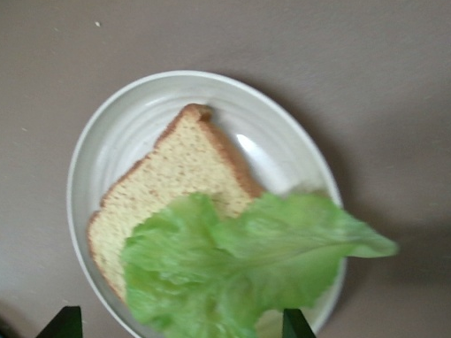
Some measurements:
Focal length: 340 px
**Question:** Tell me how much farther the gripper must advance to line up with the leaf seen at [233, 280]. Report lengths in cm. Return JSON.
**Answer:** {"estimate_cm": 3.4}

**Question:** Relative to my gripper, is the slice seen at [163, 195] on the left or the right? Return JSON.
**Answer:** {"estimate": "left"}

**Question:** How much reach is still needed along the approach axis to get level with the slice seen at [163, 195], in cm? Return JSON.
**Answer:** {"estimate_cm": 6.8}

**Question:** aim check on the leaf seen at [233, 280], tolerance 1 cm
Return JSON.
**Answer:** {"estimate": false}

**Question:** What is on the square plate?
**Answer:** The plate is round, not square; it holds bread and lettuce.

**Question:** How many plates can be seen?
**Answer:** There is one plate.

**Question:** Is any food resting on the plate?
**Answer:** Yes, there is food on the plate.

